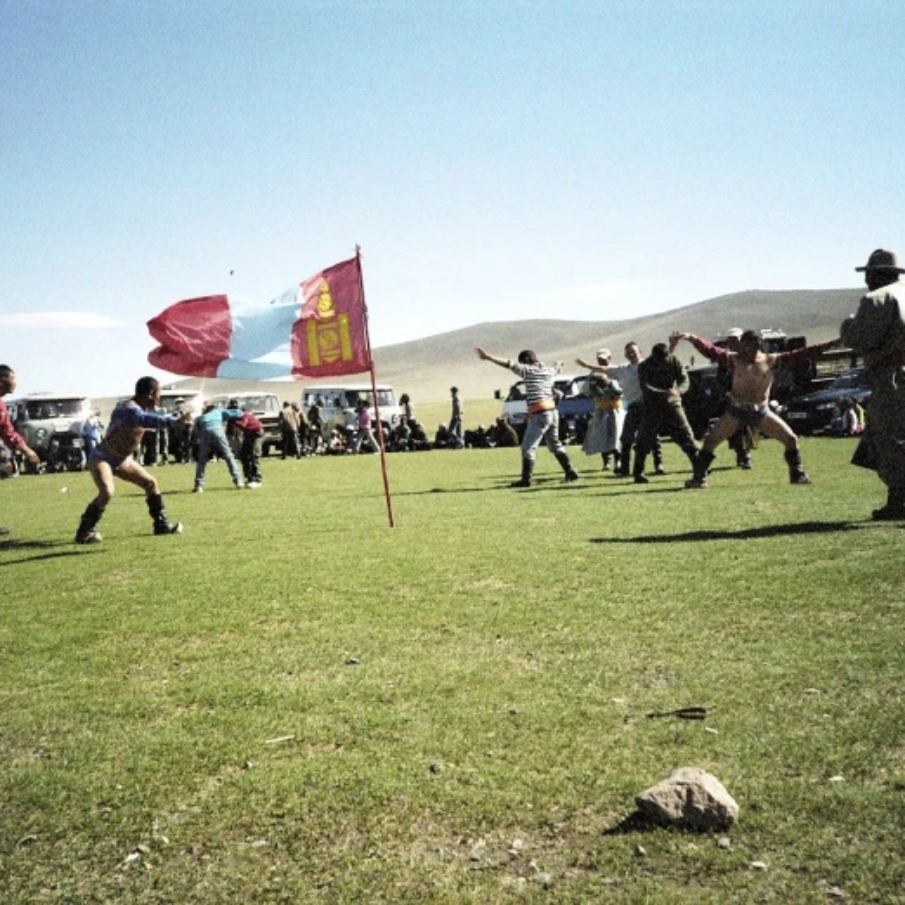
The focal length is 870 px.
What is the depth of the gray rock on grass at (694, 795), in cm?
252.0
